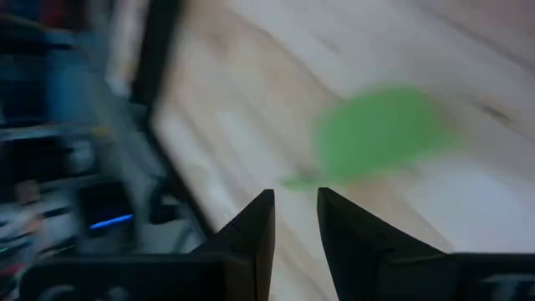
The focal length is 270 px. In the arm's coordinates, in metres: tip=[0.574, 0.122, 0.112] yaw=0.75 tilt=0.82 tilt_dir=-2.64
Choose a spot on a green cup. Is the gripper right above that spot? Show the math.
Green cup: pixel (380, 135)
Going straight down, the gripper lands at: (401, 163)
Offset right in the picture ≈ -0.015 m
Offset up in the picture ≈ 0.018 m
Picture right, in the arm's axes = (cos(yaw), sin(yaw)) = (cos(0.75), sin(0.75)) = (0.732, 0.682)
Picture up, in the arm's axes = (-sin(yaw), cos(yaw)) = (-0.682, 0.732)
Move = offset right * picture right + offset up * picture up = -0.015 * (0.732, 0.682) + 0.018 * (-0.682, 0.732) = (-0.023, 0.003) m
New position = tip + move = (0.574, 0.122) + (-0.023, 0.003) = (0.551, 0.125) m
Distance to move = sqrt((-0.023)^2 + 0.003^2) = 0.023 m
Lined up (within 0.02 m)? 0.023 >= 0.02, so no
